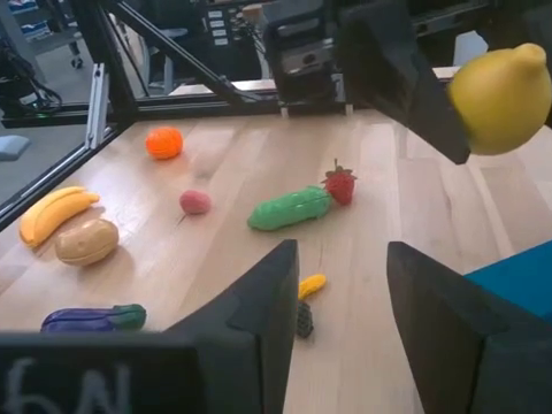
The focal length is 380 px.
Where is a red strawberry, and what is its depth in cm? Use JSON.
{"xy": [338, 183], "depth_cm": 40.7}
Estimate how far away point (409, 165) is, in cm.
46.8
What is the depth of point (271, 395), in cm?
7.7
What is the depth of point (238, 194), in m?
0.460
